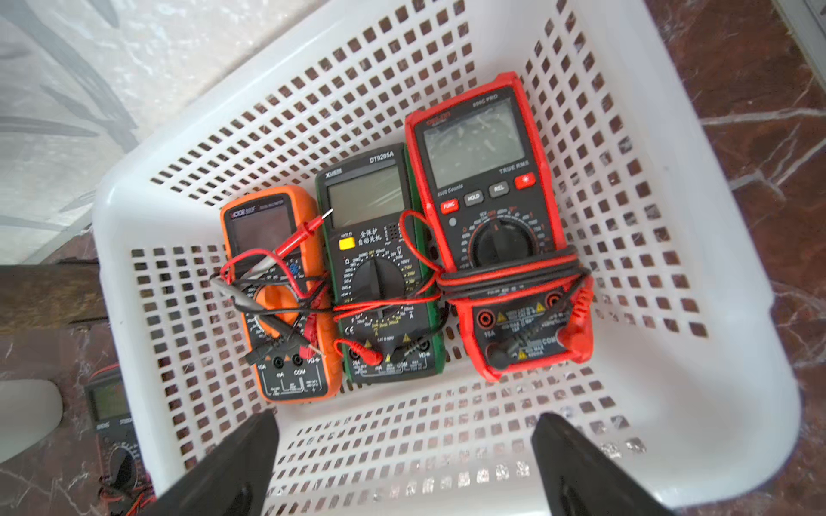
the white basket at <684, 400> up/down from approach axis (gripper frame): 0.9 in down
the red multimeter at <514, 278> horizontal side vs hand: Right
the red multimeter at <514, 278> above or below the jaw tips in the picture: Above
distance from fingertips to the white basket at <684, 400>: 5.1 in
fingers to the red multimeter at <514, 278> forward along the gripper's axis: 3.2 in
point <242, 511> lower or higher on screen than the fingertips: Lower
